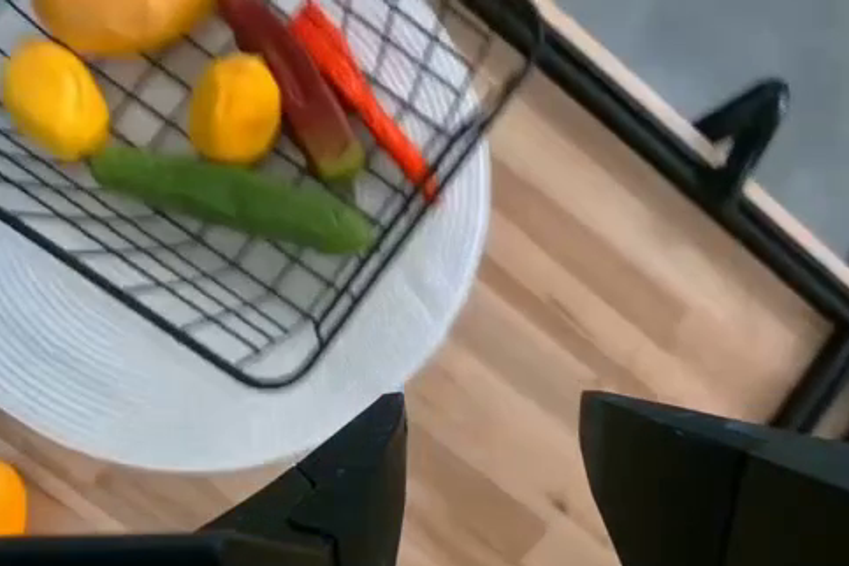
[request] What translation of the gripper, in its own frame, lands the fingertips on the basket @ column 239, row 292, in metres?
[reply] The hand-frame displacement from the fingertips to the basket @ column 239, row 292 is 0.144 m to the left, 0.058 m down and 0.256 m forward.
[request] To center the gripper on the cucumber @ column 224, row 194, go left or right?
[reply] Left, as far as I can tell.
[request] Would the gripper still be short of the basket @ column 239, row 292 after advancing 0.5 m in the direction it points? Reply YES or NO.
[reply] NO
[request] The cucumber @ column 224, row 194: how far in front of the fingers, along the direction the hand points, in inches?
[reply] 9.5 in from the fingertips.
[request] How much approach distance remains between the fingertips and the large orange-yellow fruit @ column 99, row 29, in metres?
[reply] Looks like 0.263 m.
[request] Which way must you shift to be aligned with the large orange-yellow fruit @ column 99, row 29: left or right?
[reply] The answer is left.
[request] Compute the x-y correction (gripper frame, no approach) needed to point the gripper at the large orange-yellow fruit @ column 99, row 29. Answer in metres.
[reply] Move 0.208 m to the left and 0.097 m up.
